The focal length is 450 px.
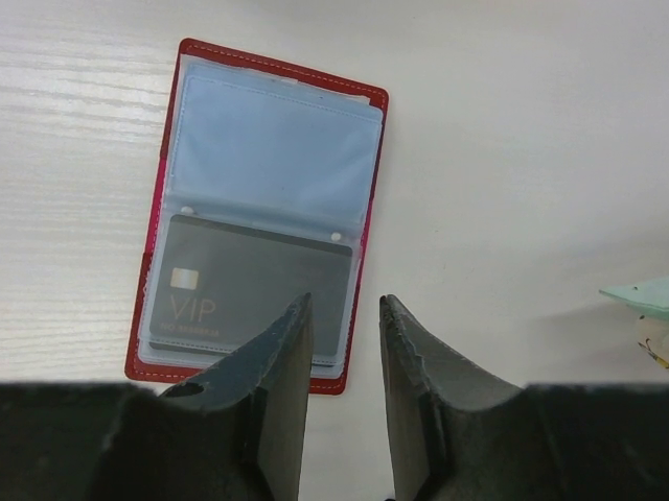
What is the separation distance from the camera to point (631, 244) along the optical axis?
0.912 feet

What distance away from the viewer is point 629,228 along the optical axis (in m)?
0.28

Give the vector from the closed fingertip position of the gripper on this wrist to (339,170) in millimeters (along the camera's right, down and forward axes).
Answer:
(-1, -57, 73)

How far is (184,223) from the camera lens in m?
0.20

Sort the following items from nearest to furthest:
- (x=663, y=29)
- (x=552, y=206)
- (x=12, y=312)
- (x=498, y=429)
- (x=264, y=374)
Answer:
1. (x=498, y=429)
2. (x=264, y=374)
3. (x=12, y=312)
4. (x=552, y=206)
5. (x=663, y=29)

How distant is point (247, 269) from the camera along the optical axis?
20.8 centimetres

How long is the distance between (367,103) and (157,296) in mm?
136

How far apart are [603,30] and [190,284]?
0.28 metres

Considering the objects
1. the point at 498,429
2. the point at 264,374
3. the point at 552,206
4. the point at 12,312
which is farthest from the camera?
the point at 552,206

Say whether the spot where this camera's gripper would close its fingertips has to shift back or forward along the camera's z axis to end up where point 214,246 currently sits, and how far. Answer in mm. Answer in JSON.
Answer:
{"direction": "forward", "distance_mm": 56}

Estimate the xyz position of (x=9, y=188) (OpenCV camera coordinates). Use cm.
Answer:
(-13.8, -2.6, 19.6)

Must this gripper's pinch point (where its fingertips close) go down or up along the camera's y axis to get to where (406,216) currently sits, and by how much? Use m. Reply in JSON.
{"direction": "up", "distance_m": 0.035}

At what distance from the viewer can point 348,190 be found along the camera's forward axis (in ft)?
0.73

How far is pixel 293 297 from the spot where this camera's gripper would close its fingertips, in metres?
0.07

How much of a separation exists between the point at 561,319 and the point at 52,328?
26.7cm

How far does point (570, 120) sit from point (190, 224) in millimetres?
226

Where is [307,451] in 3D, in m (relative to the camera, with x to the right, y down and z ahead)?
(-0.013, 0.101, 0.227)

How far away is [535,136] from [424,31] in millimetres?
88

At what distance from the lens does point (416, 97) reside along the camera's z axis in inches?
9.52

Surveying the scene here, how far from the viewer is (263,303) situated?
0.21 metres

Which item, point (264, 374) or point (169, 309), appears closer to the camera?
point (264, 374)

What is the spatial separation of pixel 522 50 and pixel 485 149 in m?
0.07

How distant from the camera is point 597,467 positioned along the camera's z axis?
0.097ft

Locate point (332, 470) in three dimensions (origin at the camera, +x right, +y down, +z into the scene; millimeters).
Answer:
(-1, 113, 230)

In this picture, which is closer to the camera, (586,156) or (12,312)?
(12,312)

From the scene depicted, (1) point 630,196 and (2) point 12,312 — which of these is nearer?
(2) point 12,312

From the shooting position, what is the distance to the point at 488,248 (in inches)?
9.94
